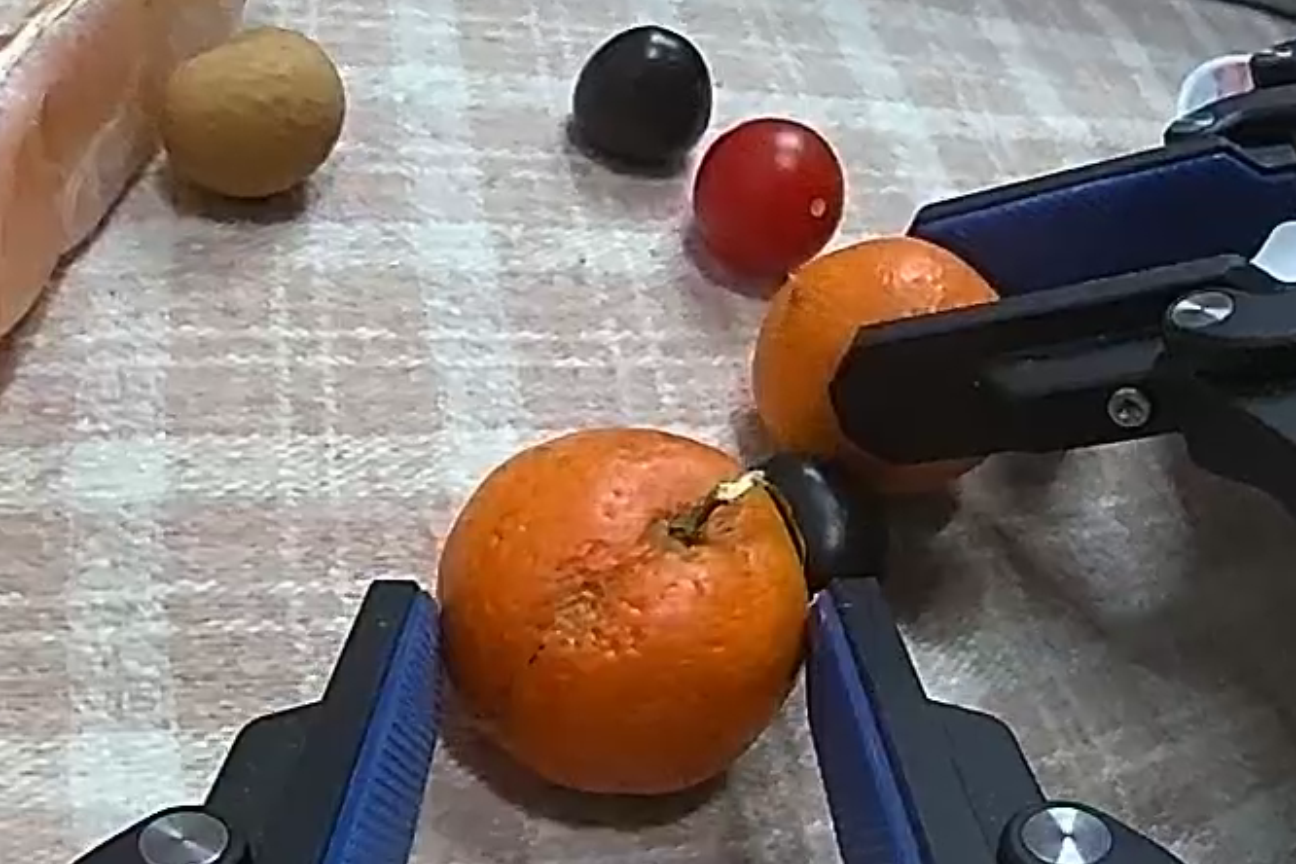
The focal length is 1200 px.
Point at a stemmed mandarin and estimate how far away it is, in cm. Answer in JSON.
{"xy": [623, 612], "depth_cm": 11.3}
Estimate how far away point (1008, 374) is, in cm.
13.0
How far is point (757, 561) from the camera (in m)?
0.119
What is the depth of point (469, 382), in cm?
16.3
